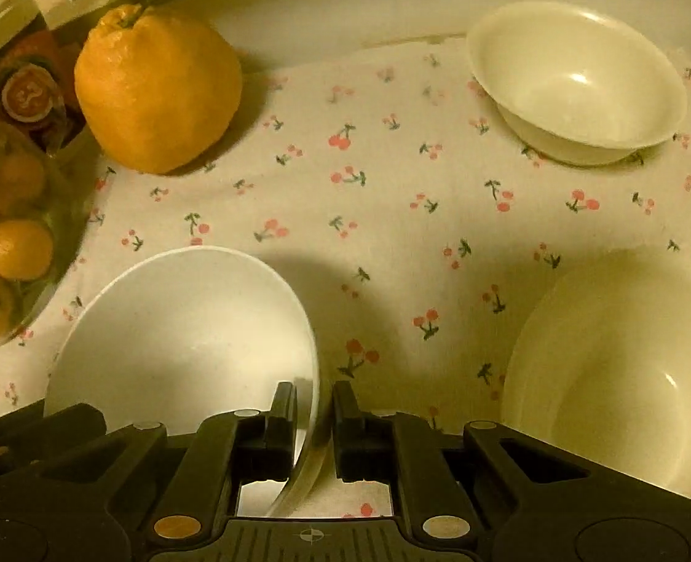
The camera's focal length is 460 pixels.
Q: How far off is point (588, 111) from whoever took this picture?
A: 21.1 cm.
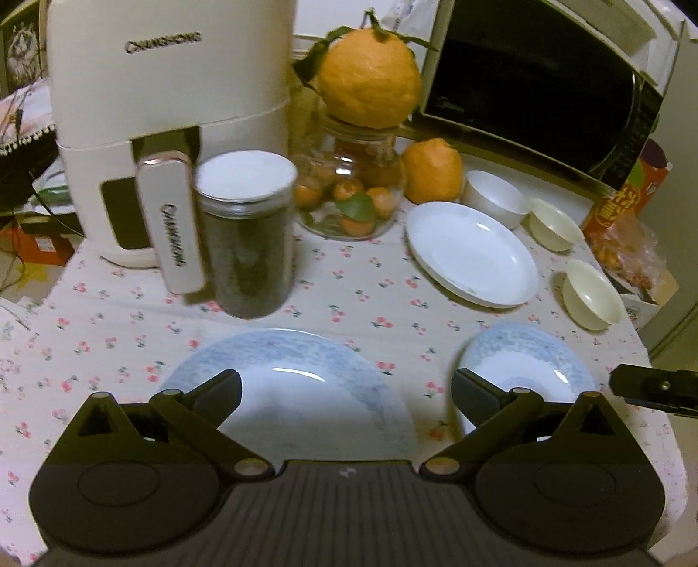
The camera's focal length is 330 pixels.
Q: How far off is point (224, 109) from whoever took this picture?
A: 19.3 cm.
